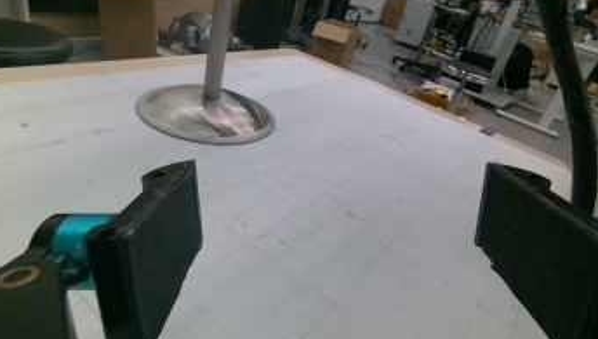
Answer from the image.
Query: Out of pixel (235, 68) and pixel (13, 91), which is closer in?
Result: pixel (13, 91)
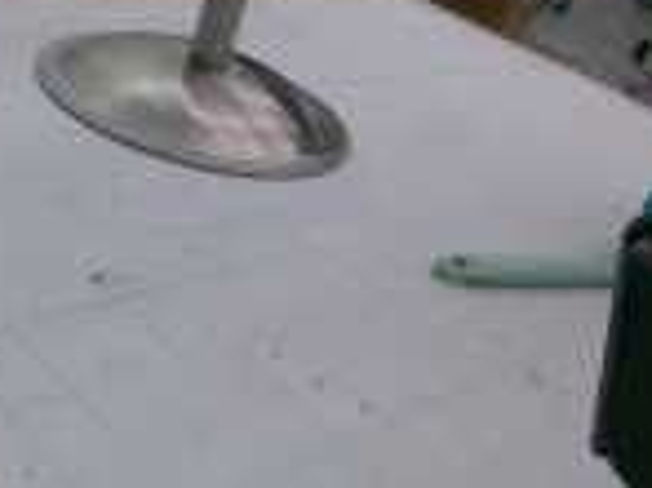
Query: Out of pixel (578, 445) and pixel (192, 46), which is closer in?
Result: pixel (578, 445)
